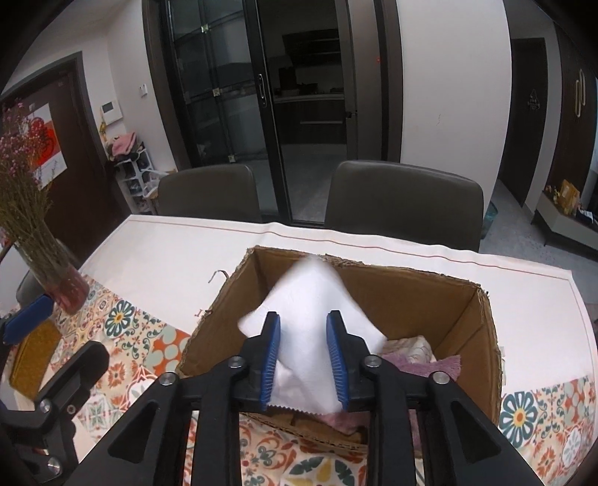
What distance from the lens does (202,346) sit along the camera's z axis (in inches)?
6.38

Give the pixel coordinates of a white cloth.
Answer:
(310, 295)

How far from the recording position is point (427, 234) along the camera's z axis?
18.16 inches

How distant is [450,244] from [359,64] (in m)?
1.130

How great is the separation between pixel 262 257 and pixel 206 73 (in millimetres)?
1532

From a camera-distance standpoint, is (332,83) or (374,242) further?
(332,83)

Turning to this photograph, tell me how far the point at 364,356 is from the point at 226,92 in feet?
5.149

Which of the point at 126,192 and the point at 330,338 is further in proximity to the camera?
the point at 126,192

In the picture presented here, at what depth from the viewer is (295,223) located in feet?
5.637

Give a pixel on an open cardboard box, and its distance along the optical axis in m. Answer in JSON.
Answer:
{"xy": [407, 299], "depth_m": 0.202}

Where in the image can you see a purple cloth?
(434,368)

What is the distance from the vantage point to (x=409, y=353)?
0.592ft

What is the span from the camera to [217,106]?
3.919ft

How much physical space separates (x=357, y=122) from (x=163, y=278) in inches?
51.32

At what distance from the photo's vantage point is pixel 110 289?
1.376 feet

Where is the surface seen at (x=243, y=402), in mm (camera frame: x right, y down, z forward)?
(-19, 48, 64)

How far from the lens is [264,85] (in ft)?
3.356

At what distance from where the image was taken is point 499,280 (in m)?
0.323

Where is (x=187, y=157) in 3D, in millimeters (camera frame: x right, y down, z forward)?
(-892, -776, 1505)
